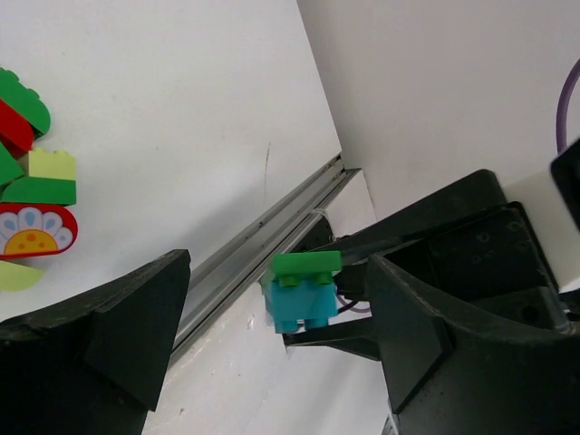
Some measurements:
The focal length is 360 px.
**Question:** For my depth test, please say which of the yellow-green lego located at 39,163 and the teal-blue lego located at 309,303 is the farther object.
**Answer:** The yellow-green lego

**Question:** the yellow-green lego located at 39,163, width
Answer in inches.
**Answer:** 0.8 inches

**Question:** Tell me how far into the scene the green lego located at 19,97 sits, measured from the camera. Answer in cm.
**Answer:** 25.3 centimetres

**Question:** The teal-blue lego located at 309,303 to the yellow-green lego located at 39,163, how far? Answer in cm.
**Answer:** 22.9 centimetres

